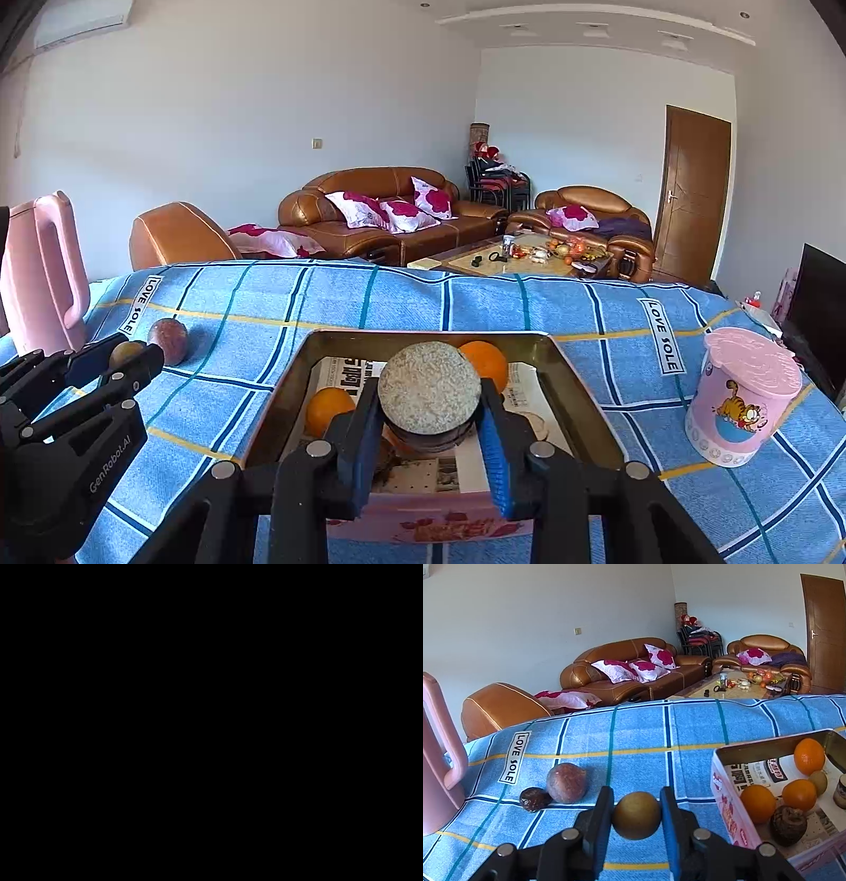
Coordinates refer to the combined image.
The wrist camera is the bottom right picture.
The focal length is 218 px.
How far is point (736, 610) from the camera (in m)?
3.24
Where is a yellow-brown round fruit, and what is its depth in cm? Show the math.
Location: (636, 816)
Edge pixels: (613, 815), (661, 815)
Size in pixels = 661 - 613 = 48 px
True size ≈ 2.4 cm
Depth = focal length · true size / size in pixels = 218 · 2.4 / 48 = 10.9 cm
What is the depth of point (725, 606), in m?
3.32
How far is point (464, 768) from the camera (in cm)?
23.2
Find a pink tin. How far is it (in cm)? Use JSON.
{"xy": [727, 808], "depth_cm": 17.7}
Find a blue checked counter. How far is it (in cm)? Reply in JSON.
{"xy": [642, 744], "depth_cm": 29.3}
